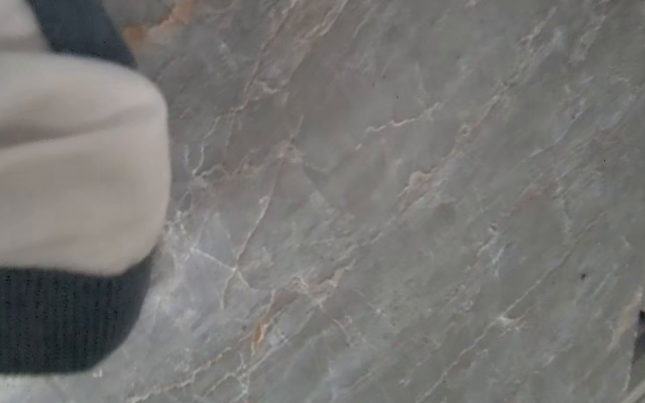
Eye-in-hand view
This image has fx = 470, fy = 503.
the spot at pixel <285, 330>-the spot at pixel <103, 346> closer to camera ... spot at pixel <103, 346>
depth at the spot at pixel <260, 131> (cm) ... 12.2
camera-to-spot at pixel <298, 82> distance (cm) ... 12.5
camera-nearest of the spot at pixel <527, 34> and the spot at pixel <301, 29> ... spot at pixel <301, 29>
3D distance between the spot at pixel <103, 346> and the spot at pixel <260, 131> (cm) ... 6.4
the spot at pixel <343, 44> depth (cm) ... 13.0
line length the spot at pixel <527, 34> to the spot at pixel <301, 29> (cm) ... 9.0
